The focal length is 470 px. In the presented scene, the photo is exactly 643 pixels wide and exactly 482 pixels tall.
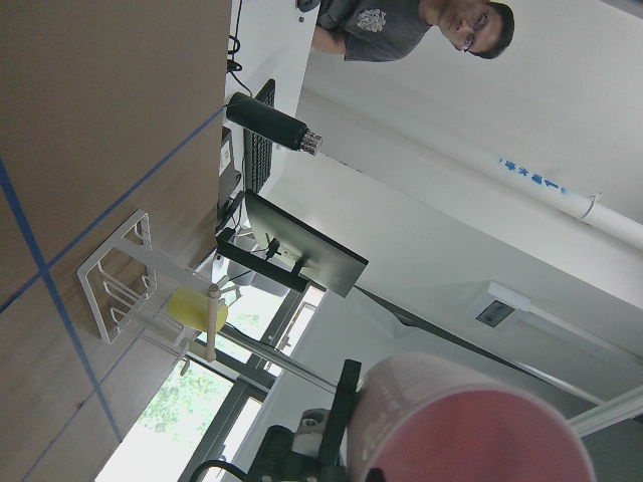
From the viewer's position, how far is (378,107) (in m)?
2.529

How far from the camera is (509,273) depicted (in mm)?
2499

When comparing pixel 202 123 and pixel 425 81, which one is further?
pixel 425 81

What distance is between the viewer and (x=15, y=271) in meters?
0.506

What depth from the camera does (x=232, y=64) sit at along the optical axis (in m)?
0.829

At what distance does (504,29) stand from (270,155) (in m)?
0.893

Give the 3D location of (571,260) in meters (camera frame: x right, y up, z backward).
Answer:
(1.269, -0.086, -2.378)

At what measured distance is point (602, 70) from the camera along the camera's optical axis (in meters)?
2.275

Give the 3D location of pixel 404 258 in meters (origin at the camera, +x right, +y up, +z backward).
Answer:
(0.486, -0.088, -2.756)

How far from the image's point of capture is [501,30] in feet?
5.138

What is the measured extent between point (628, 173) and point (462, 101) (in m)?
0.988

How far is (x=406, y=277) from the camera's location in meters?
2.880

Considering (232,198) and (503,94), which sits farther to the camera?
(503,94)

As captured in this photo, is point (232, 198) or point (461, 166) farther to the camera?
point (461, 166)

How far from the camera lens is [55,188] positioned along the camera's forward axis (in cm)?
50.2

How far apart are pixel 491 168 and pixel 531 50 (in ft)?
1.992

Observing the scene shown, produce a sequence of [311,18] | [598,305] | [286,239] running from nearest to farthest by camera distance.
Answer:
[286,239] < [311,18] < [598,305]

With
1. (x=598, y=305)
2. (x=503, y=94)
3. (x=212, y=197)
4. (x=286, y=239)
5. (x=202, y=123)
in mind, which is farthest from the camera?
(x=503, y=94)

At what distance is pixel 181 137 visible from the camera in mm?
711

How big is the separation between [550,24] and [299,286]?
75.07 inches

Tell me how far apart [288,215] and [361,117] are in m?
1.730

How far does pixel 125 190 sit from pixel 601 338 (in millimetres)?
2698

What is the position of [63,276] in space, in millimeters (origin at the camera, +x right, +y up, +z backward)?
(-330, -42, -596)
